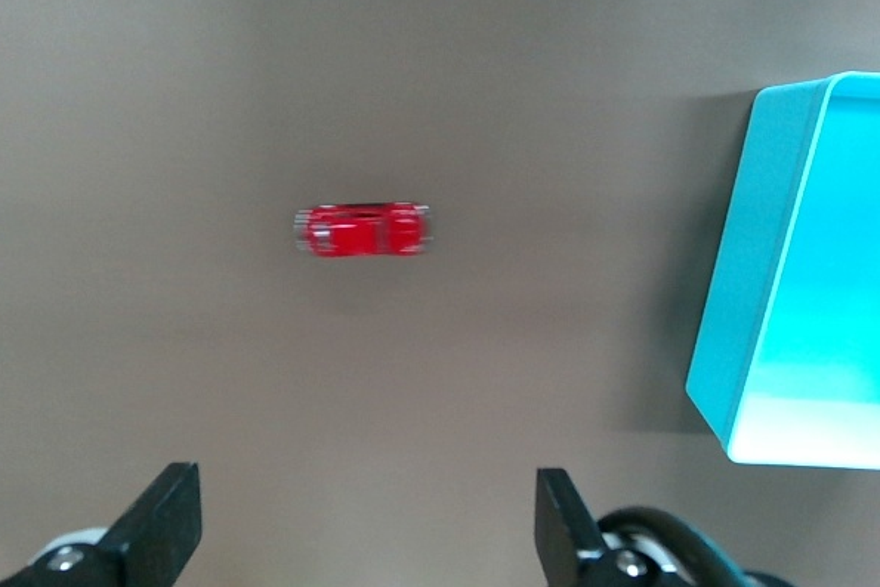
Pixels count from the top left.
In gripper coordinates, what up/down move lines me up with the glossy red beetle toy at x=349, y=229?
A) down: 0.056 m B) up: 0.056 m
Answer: B
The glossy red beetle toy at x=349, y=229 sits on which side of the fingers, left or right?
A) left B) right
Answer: A
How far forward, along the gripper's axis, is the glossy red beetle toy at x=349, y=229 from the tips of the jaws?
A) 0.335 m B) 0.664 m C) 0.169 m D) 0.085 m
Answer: A
